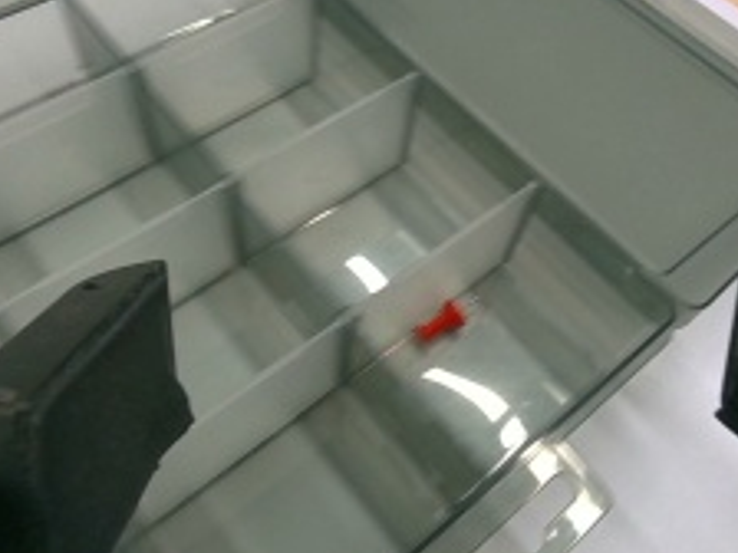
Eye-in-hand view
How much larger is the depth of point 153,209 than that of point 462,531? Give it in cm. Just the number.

7

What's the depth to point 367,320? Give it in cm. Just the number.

17

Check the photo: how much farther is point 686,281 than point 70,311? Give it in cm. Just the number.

12

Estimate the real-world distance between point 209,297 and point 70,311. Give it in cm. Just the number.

13

